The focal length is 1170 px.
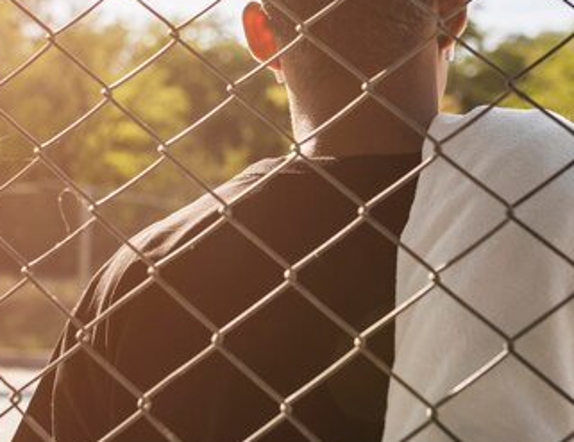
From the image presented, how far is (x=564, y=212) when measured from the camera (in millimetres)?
1153

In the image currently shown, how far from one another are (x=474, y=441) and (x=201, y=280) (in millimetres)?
409

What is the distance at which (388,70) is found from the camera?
121 centimetres

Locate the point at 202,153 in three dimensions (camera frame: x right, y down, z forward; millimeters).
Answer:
(-1838, -1489, 25735)

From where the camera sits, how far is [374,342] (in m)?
1.27

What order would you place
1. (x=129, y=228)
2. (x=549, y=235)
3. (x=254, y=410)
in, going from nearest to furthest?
(x=549, y=235), (x=254, y=410), (x=129, y=228)

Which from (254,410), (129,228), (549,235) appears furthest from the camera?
(129,228)

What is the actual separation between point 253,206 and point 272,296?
147mm

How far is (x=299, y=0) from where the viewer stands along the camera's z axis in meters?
1.37

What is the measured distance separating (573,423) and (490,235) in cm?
20

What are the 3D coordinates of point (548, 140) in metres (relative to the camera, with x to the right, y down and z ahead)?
(0.27, -0.08, 1.19)

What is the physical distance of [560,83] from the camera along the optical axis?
98.7ft

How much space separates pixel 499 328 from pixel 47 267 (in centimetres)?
2065

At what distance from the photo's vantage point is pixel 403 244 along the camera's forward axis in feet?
4.00

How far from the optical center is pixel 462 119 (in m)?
1.22

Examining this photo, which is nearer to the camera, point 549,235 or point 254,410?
point 549,235

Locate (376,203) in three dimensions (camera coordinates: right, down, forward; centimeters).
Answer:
(9, -2, 123)

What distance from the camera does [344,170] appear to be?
133cm

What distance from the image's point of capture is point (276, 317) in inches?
53.4

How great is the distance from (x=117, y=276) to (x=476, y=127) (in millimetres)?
488

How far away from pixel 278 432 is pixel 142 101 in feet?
66.1

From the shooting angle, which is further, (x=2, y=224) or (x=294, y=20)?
(x=2, y=224)

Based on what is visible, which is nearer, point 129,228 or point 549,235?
point 549,235
